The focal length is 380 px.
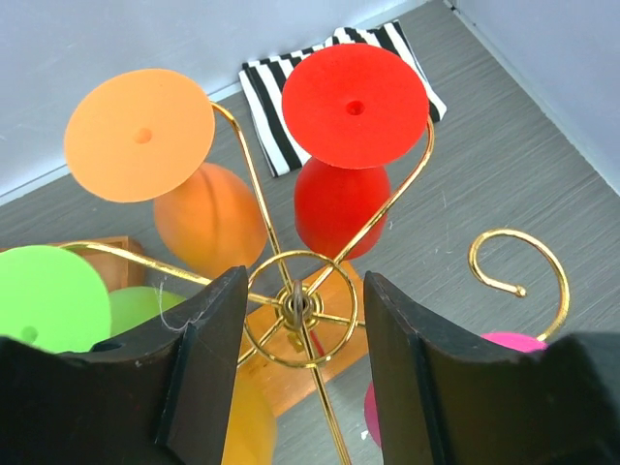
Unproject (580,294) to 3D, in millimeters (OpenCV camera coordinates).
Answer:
(374, 83, 519)

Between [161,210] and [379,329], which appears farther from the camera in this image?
[161,210]

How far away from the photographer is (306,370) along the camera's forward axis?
457mm

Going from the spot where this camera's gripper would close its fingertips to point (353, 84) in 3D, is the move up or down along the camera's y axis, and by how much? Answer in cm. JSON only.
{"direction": "up", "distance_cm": 9.4}

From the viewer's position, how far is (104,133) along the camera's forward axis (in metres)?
0.19

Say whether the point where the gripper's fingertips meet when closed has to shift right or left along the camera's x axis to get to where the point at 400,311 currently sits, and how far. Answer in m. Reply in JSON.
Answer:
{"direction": "right", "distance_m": 0.026}

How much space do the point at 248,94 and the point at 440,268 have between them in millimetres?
383

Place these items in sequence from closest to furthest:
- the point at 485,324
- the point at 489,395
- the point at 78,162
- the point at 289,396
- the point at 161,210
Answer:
1. the point at 489,395
2. the point at 78,162
3. the point at 161,210
4. the point at 289,396
5. the point at 485,324

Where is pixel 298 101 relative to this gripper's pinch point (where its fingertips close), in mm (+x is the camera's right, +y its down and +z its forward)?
(-4, -84, 42)

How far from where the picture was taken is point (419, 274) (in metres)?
0.52

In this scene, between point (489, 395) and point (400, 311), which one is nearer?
point (489, 395)

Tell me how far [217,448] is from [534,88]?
28.31 inches

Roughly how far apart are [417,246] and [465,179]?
13.3 centimetres

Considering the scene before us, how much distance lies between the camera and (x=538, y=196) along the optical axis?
562mm

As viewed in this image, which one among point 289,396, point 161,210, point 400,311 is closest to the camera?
point 400,311

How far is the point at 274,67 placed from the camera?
1.972ft

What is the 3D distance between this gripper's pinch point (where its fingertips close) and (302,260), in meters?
0.37

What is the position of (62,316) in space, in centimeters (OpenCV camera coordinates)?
(-10.4, 3.5, 15.8)

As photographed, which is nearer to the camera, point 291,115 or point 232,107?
point 291,115

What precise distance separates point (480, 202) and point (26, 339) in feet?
1.80

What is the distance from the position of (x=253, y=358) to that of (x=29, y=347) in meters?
0.45

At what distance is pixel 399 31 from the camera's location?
2.035 ft

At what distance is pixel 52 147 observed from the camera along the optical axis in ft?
1.72

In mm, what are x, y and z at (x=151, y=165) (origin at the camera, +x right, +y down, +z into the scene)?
(-76, -33, 180)

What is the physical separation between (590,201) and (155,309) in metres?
0.62

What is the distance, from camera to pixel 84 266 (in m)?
0.17

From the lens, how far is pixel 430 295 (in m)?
0.51
